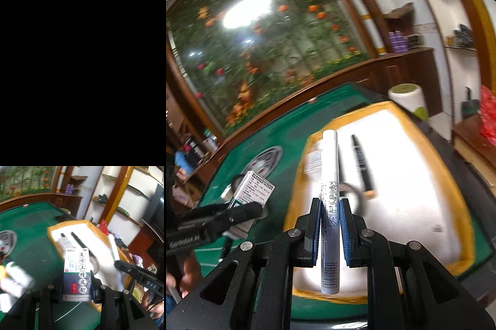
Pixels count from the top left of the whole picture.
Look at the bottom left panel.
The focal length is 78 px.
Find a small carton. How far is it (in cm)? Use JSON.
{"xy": [77, 274], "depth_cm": 9.3}
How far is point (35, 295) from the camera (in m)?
0.07
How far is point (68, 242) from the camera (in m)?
0.23
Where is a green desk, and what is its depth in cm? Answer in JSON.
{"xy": [33, 241], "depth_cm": 25.1}
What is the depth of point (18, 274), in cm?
13.6
